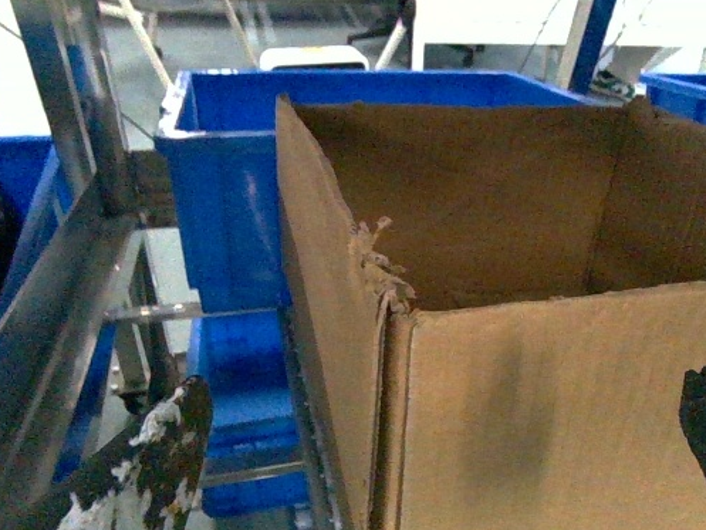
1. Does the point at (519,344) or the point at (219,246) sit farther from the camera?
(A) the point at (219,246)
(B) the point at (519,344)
A
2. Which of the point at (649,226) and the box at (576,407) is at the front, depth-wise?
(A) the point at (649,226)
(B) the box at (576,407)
B
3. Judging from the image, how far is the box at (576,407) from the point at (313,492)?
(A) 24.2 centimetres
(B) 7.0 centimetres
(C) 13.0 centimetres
A
